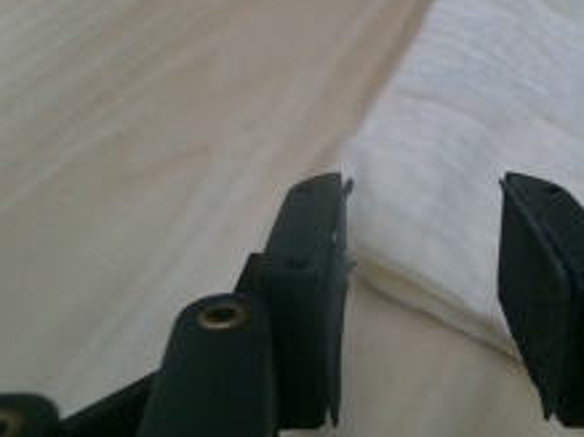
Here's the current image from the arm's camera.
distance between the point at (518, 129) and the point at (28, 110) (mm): 149
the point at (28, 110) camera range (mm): 173
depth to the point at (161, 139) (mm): 171
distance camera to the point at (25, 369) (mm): 140
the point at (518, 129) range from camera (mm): 183
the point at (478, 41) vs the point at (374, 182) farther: point at (478, 41)
